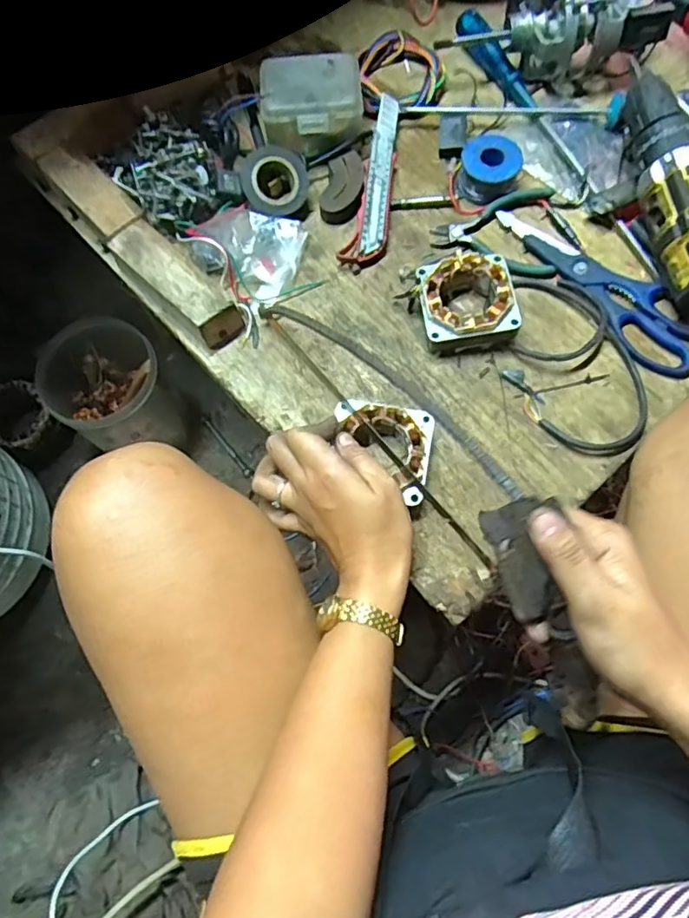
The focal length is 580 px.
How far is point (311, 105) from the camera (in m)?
0.518
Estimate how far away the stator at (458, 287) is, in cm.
48.5
